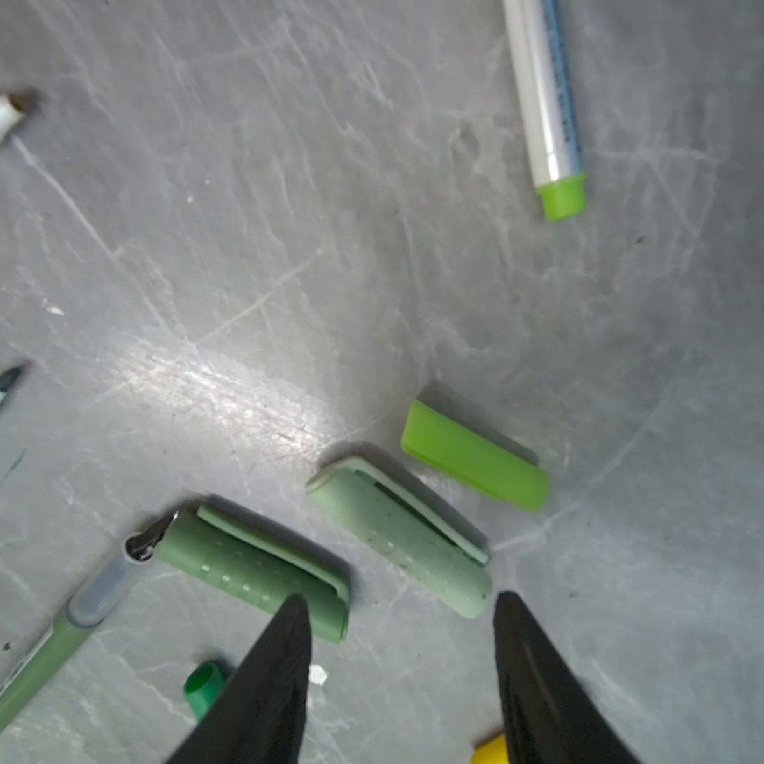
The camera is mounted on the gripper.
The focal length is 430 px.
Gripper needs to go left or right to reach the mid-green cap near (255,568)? Left
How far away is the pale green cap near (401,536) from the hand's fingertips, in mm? 25 mm
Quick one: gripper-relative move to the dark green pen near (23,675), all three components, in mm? Left by 119 mm, down by 50 mm, forward by 16 mm
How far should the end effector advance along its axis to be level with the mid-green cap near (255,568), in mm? 23 mm
